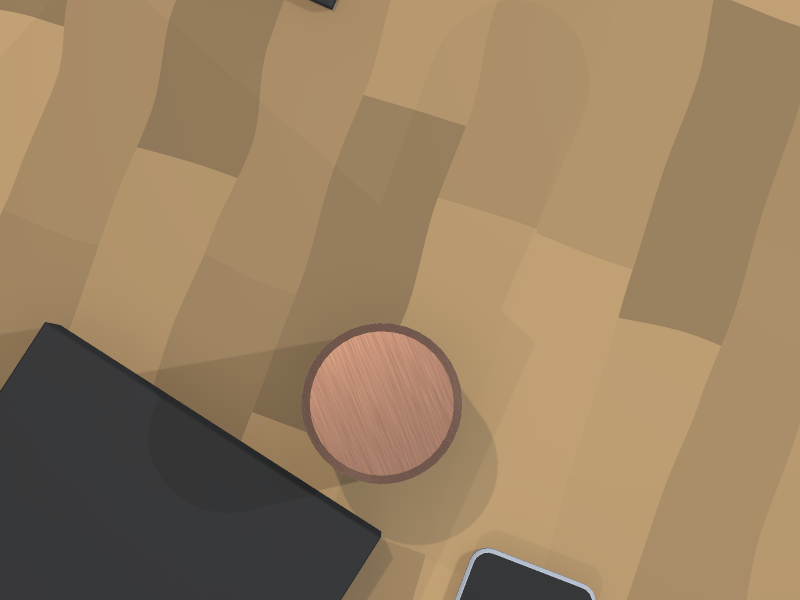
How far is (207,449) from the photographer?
0.838 m

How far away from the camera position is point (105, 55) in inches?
35.03

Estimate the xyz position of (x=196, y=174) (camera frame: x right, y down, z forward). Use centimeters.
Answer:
(-10.7, -6.6, 88.6)

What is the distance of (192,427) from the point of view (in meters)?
0.839

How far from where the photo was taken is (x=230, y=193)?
88.6 cm

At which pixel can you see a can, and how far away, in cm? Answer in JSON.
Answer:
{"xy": [381, 403], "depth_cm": 77.0}

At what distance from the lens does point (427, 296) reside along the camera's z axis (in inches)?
34.75

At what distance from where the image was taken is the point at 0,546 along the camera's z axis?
836 millimetres

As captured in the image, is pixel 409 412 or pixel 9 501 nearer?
pixel 409 412

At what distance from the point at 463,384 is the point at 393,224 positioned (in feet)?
0.301

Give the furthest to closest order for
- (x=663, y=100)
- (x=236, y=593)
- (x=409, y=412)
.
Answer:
(x=663, y=100), (x=236, y=593), (x=409, y=412)

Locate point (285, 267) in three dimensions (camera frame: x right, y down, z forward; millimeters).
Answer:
(-60, -17, 883)

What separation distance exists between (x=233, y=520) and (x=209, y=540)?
0.051 feet

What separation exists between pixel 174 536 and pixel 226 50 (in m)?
0.256

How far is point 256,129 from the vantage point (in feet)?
2.912

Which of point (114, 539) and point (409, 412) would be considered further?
point (114, 539)

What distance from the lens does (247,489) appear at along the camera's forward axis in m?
0.837

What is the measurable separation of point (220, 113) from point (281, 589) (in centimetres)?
25.1
